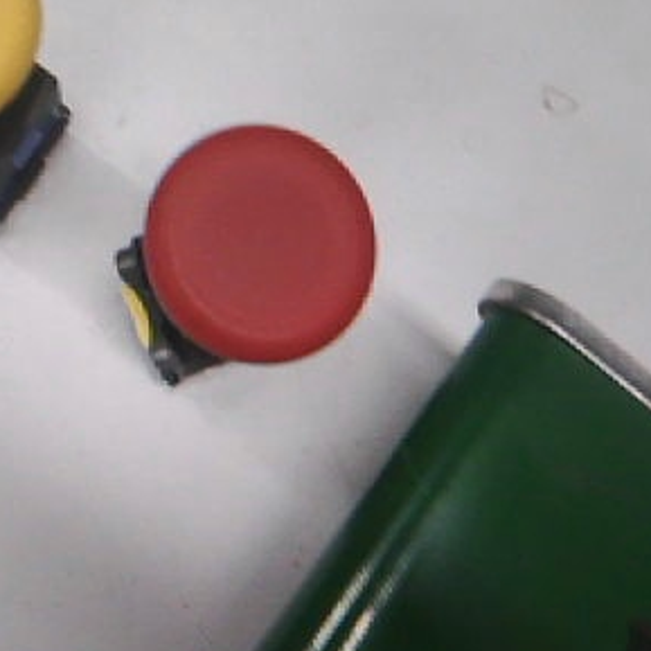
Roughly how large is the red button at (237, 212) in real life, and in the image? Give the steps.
Physical size: about 3.9 cm
Edge pixels: (217, 130), (275, 364)
Size in the image = sqrt((275 - 217)^2 + (364 - 130)^2) = 241 px
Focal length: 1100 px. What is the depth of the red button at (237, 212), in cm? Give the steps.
Distance from the camera = focal length * physical size / size in the image = 1100 * 3.9 / 241 = 17.8 cm
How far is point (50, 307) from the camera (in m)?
0.25
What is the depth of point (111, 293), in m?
0.25
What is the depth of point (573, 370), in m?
0.19
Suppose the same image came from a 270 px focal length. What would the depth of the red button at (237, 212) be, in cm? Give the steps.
Distance from the camera = focal length * physical size / size in the image = 270 * 3.9 / 241 = 4.4 cm
